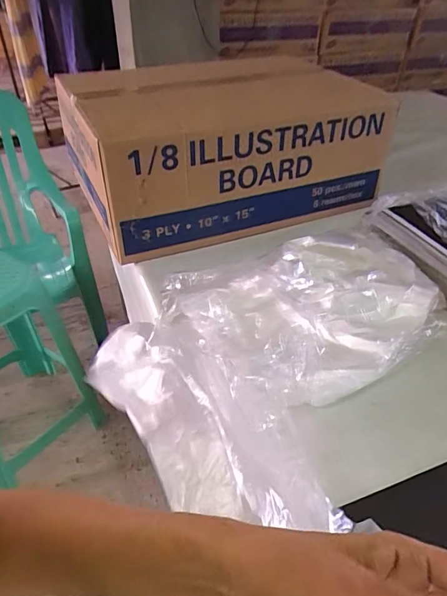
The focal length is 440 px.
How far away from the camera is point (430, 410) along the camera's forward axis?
0.497 metres

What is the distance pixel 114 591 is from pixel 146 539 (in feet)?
0.177

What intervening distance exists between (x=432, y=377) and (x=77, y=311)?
181.5cm

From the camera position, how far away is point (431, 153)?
49.64 inches

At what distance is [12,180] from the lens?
1.828m

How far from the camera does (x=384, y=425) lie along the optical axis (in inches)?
19.11

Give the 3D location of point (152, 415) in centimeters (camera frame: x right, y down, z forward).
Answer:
(-5.5, 9.0, 34.0)

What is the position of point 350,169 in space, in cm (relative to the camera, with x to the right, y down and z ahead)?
(23.4, -23.7, 81.6)

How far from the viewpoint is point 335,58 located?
71.48 inches

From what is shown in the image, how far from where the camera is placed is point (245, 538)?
0.753 ft

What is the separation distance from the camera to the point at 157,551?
253 millimetres

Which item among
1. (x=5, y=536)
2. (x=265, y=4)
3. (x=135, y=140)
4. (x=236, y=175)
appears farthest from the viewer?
(x=265, y=4)

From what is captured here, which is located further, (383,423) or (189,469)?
(383,423)

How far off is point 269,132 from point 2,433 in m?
1.376

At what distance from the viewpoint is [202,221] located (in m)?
0.735

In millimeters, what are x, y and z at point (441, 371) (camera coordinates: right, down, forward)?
(263, 89, 535)

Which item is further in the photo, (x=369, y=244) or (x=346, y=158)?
(x=346, y=158)

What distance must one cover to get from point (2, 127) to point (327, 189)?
147.2 centimetres

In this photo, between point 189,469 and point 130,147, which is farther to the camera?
point 130,147

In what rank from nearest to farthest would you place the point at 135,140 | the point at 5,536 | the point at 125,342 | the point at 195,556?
the point at 195,556
the point at 5,536
the point at 125,342
the point at 135,140

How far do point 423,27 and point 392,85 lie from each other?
23.4cm

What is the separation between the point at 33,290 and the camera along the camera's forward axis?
1.219 m
